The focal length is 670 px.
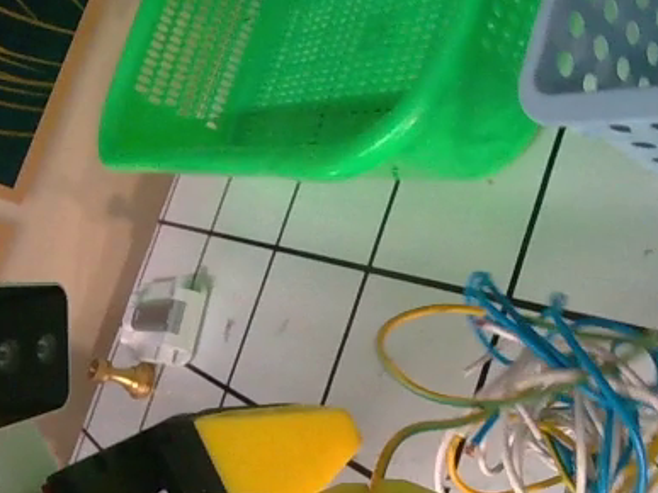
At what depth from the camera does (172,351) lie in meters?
0.497

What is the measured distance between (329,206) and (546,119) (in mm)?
230

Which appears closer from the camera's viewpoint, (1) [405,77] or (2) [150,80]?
(1) [405,77]

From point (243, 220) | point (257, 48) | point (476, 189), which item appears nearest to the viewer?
point (476, 189)

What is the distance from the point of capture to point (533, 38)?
0.224 m

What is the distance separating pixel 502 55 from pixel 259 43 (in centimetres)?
33.5

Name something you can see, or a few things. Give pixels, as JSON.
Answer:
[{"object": "yellow strand", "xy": [408, 436]}]

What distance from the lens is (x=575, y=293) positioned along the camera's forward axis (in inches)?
10.81

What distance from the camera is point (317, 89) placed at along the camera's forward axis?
1.569ft

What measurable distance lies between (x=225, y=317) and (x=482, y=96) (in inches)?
10.89

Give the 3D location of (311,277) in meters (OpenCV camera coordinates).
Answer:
(-0.010, 0.020, 0.417)

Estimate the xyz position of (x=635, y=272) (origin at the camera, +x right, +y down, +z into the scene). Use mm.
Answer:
(120, 10, 257)

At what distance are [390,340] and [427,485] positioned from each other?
77 mm

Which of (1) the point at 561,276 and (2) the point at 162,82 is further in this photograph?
(2) the point at 162,82

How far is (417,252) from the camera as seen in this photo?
354 millimetres

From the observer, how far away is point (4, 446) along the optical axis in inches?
8.25

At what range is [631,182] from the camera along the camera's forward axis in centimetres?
27.1

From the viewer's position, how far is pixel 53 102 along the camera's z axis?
63.4 cm
